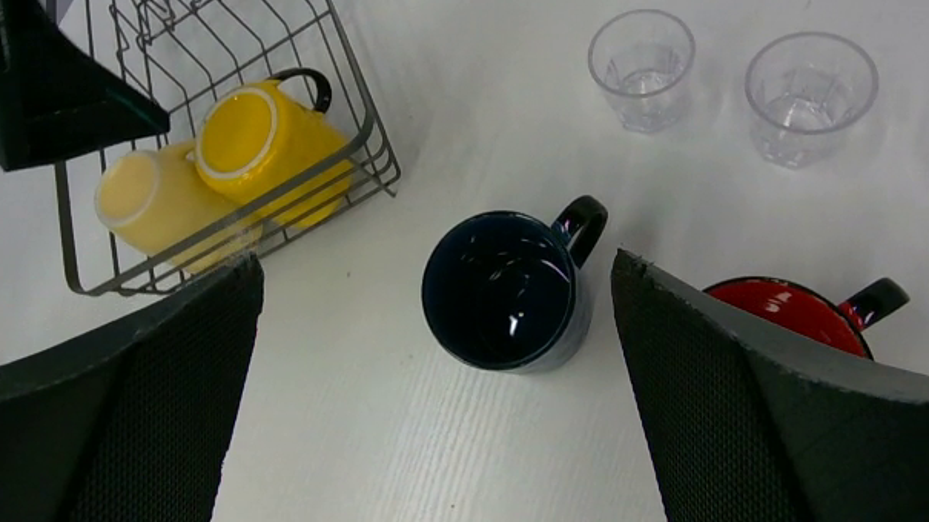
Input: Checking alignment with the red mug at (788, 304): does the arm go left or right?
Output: Right
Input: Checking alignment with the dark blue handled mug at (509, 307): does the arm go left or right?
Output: Right
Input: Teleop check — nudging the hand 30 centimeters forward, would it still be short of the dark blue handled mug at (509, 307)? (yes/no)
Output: No
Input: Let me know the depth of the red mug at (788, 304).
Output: 29.0 centimeters
